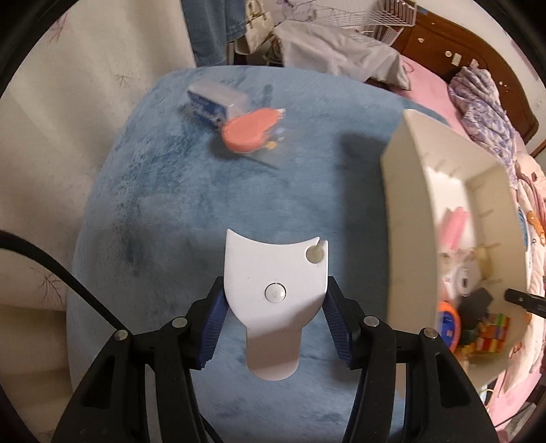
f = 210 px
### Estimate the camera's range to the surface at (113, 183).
22.6 cm.

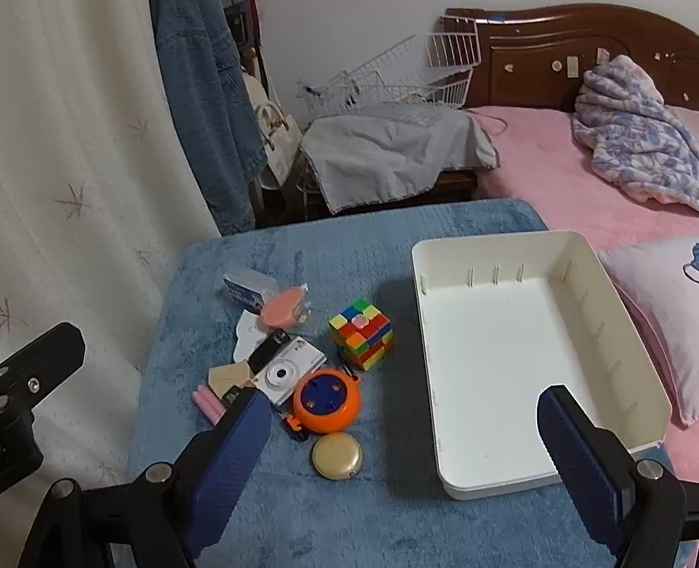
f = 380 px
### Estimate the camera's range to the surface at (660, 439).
26.9 cm.

